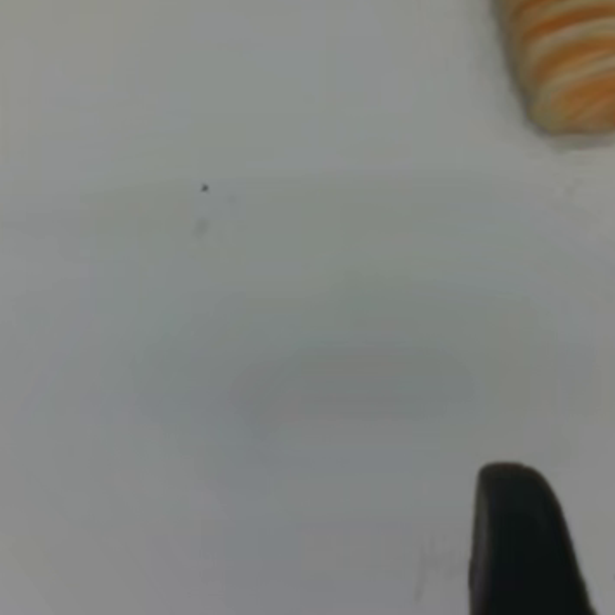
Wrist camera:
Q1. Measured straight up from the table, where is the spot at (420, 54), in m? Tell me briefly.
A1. Its height is 0.00 meters.

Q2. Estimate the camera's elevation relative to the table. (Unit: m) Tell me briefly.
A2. The camera is at 0.42 meters.

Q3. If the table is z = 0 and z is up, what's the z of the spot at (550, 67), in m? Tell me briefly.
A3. Its height is 0.03 meters.

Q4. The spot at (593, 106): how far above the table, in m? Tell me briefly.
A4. Its height is 0.03 meters.

